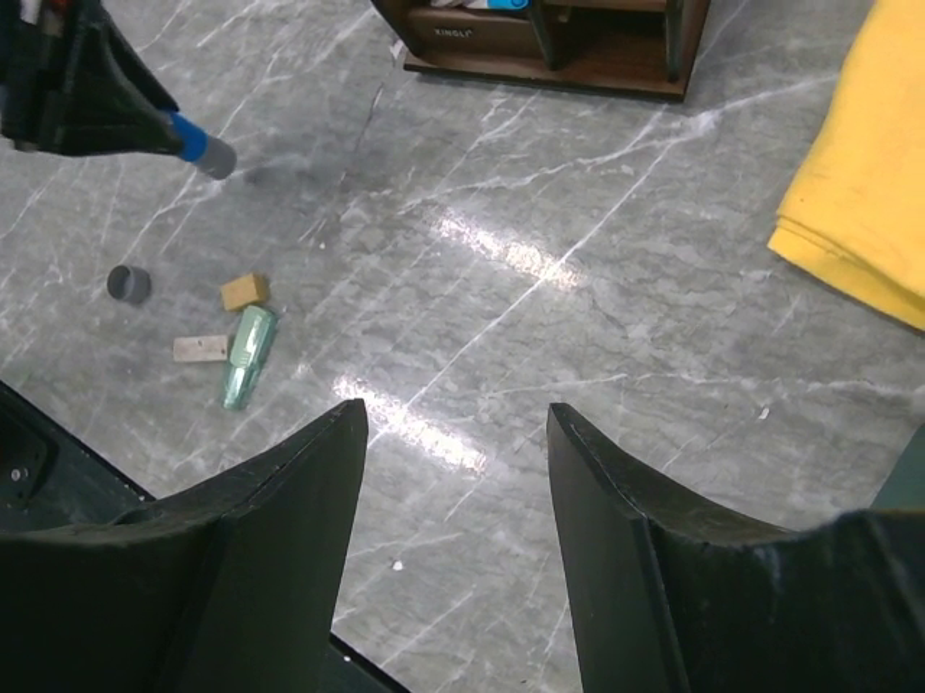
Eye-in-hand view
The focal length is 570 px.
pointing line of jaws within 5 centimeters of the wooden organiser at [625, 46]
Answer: No.
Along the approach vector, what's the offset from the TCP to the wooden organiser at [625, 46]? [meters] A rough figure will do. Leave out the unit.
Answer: 0.29
